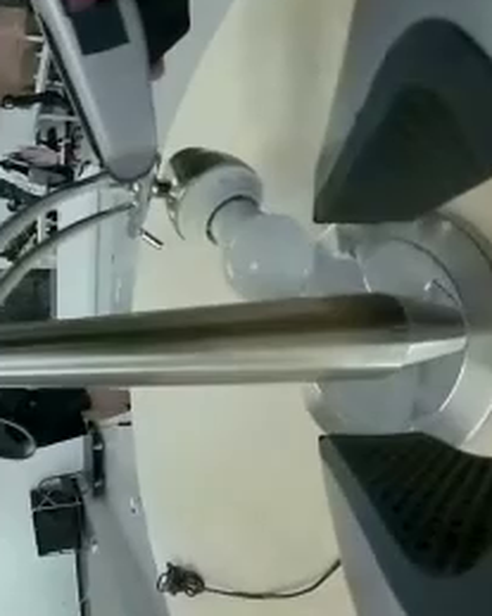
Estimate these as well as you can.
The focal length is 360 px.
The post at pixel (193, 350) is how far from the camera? That's 13.2cm.
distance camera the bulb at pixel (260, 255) Roughly 17.5cm from the viewpoint.
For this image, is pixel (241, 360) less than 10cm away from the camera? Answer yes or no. no
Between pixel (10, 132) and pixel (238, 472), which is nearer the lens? The nearer one is pixel (238, 472).
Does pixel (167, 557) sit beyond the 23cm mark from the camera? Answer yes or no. yes
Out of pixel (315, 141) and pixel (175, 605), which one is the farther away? Pixel (175, 605), I'd say.
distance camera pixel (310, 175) Close to 28.6cm.
